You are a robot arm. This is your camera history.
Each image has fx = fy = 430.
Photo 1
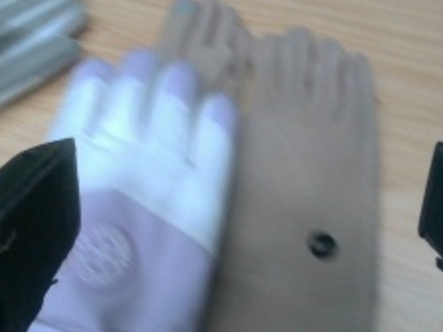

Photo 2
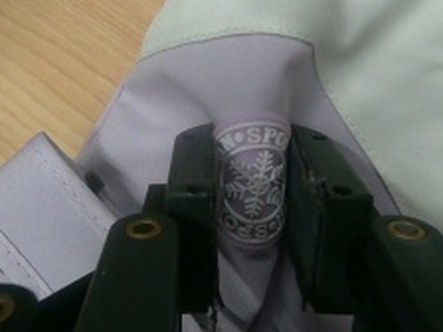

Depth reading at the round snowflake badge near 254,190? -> I'd estimate 9.7 cm.
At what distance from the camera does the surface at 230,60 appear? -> Maybe 9.9 cm.
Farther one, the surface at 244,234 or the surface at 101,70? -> That's the surface at 101,70.
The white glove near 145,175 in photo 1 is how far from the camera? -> About 21.8 cm from the camera.
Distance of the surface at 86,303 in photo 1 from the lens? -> Maybe 18.6 cm.
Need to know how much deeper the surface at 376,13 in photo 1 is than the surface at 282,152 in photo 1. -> Just about 8.9 cm.
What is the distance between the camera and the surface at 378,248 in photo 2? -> 7.1 cm.
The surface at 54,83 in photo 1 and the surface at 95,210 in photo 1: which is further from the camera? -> The farther one is the surface at 54,83 in photo 1.
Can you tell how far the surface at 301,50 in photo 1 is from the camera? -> 30.4 cm, roughly.
